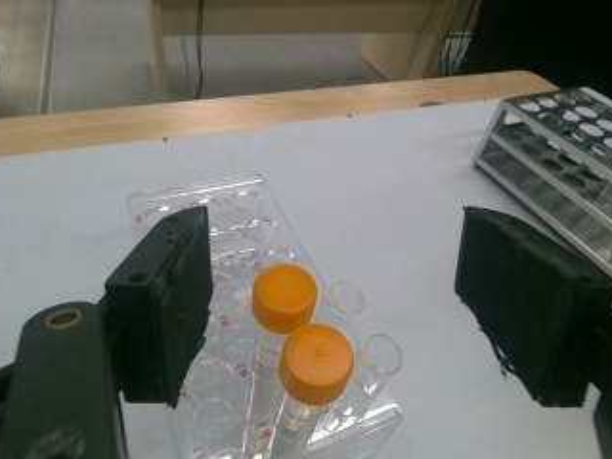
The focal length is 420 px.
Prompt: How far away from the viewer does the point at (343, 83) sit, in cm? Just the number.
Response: 202.3

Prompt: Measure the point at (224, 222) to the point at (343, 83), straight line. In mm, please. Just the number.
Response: 1947

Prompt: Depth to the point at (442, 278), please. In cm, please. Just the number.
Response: 30.9

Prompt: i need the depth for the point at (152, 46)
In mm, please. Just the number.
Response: 1490

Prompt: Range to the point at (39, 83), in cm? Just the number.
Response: 171.6

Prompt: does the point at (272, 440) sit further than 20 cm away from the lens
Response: Nope.

